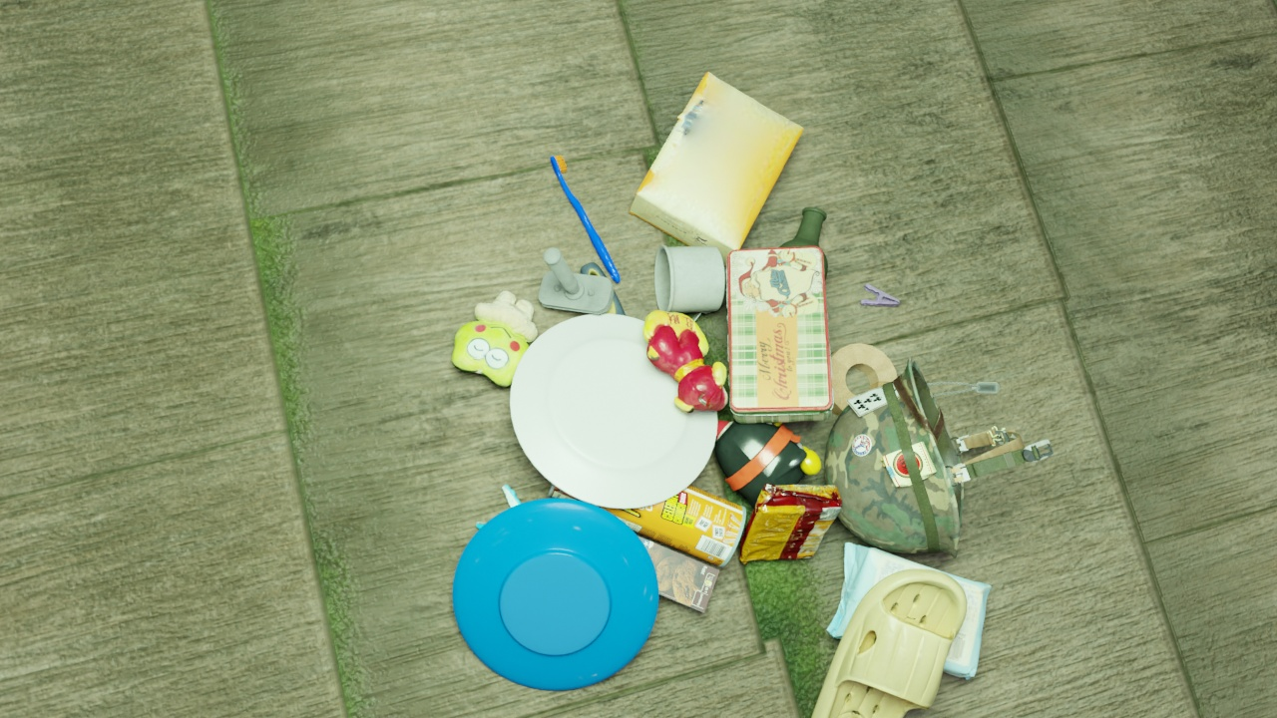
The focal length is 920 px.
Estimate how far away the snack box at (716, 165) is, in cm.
114.3
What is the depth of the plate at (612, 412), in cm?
103.8
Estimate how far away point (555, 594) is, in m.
0.976
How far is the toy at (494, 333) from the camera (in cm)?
107.6
